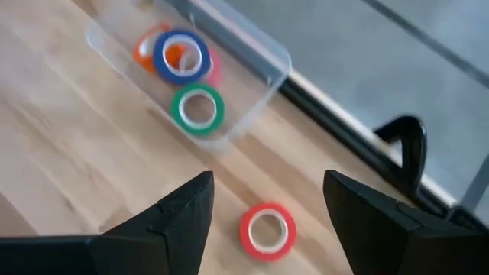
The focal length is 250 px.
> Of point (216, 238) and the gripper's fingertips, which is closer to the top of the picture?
The gripper's fingertips
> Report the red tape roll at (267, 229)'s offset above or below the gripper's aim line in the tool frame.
Down by 13.9 centimeters
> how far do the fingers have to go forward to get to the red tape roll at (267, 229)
Approx. 12.8 centimeters
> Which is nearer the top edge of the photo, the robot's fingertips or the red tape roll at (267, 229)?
The robot's fingertips
